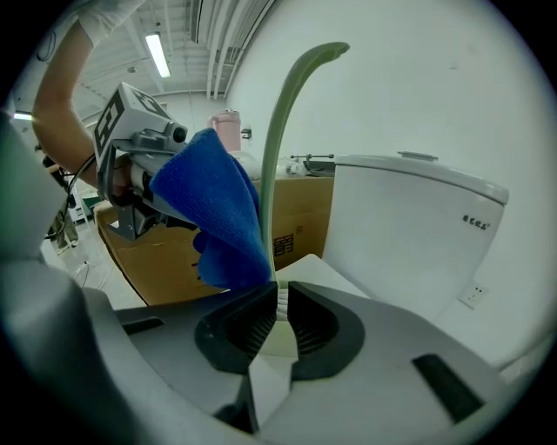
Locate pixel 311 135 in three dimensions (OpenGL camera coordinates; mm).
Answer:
(165, 460, -638)

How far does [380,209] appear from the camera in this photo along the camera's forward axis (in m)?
0.235

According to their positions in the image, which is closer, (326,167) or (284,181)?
(284,181)

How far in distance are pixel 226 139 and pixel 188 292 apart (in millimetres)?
549

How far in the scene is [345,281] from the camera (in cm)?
29.5

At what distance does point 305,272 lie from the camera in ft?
1.115

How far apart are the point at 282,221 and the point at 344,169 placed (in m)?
0.246

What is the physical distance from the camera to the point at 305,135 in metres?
0.676

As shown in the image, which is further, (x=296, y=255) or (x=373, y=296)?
(x=296, y=255)

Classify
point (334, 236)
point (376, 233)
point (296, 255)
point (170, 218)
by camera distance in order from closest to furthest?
point (170, 218)
point (376, 233)
point (334, 236)
point (296, 255)

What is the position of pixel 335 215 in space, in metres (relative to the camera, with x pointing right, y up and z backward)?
(0.152, 0.008, -0.350)

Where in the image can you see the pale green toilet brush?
[283,114]

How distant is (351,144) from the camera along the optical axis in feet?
1.497

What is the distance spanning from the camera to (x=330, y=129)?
52.3 cm

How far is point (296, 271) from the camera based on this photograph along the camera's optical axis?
0.346m

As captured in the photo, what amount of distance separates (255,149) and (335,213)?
140.2 cm

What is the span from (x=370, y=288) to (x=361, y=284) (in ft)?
0.084

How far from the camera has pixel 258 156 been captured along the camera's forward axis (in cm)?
138.0
